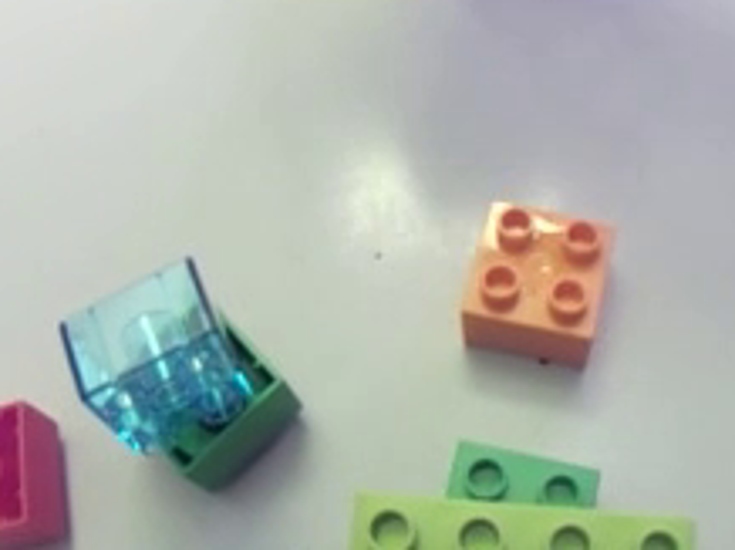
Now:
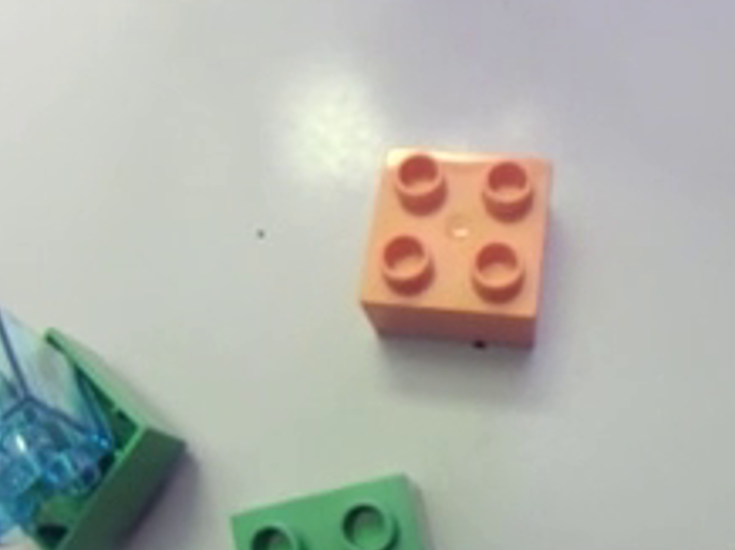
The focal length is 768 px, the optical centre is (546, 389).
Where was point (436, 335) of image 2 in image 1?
[510, 349]
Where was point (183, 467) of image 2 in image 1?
[294, 425]
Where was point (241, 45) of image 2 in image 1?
[371, 103]
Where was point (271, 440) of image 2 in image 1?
[369, 414]
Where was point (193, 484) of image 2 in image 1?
[301, 439]
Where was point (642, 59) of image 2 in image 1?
[691, 157]
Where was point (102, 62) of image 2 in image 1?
[250, 96]
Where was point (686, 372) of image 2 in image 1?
[701, 400]
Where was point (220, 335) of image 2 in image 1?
[337, 328]
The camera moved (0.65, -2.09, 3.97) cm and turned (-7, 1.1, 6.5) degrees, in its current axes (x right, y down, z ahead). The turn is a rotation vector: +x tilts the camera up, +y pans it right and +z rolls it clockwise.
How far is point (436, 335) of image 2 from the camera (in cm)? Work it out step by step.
Match in image 1: (510, 349)
Lens distortion: small
Corrected for the turn = (510, 349) rotated by (7, -1.1, -6.5) degrees = (485, 259)
Shift in y = 259 − 335 = -76 px
Pixels from centre = 259 − 389 = -130 px
Depth = (focal length × move down − pixels from centre × move ahead) / shift = (768 × (-2.09) − (-130) × 3.97) / (-76) = (-1605.12 − (-516.1)) / (-76) = -1089.02 / (-76) = 14.3 cm
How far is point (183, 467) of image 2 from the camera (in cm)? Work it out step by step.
Match in image 1: (294, 425)
Lens distortion: too large to triangulate
Estimated depth ≈ 13.9 cm
